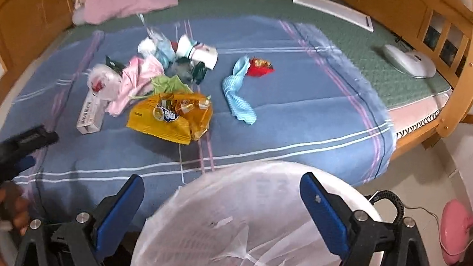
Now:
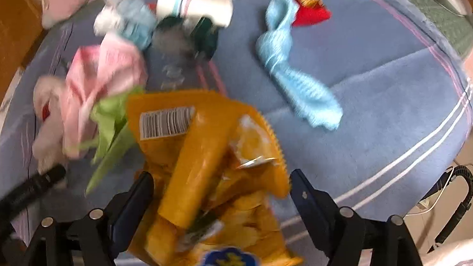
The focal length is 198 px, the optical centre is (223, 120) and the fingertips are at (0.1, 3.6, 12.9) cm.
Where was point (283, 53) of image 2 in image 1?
[234, 87]
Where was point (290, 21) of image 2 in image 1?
[244, 72]
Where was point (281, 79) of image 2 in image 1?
[229, 98]
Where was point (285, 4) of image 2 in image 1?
[244, 62]
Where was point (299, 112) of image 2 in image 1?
[233, 113]
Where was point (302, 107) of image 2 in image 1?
[234, 111]
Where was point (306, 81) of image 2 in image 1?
[240, 100]
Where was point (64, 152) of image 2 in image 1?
[106, 110]
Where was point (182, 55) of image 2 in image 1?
[185, 78]
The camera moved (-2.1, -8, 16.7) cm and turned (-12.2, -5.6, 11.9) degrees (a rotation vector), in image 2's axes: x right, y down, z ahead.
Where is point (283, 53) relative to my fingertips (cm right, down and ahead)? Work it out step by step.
Same point in image 1: (234, 87)
Lens distortion: too large to triangulate
Depth ≈ 16.4 cm
Right of the camera ≈ 5.4 cm
Down from the camera ≈ -6.0 cm
Offset = (right, down, depth) − fingertips = (5.4, -6.0, 16.4) − (0.1, 3.6, 12.9) = (5.3, -9.6, 3.5) cm
Between the fingers? no
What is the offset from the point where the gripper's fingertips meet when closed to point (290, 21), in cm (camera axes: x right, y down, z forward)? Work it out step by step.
Same point in image 1: (244, 72)
Lens distortion: too large to triangulate
Depth ≈ 17.2 cm
Right of the camera ≈ 6.8 cm
Down from the camera ≈ -10.0 cm
Offset = (right, down, depth) − fingertips = (6.8, -10.0, 17.2) − (0.1, 3.6, 12.9) = (6.7, -13.6, 4.3) cm
Between the fingers? no
